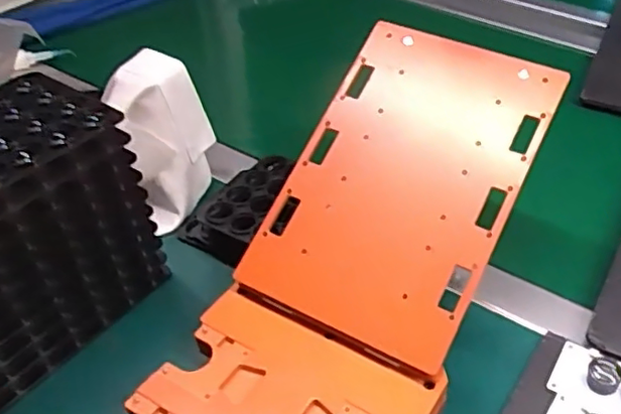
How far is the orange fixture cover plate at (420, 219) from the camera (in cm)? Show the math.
Edge pixels: (461, 41), (331, 331)
Real size ≈ 22.8 cm
Apparent size = √((461 - 331)² + (331 - 41)²) = 318 px
Focal length ≈ 630 px
Distance = focal length × real size / apparent size = 630 × 22.8 / 318 = 45.2 cm
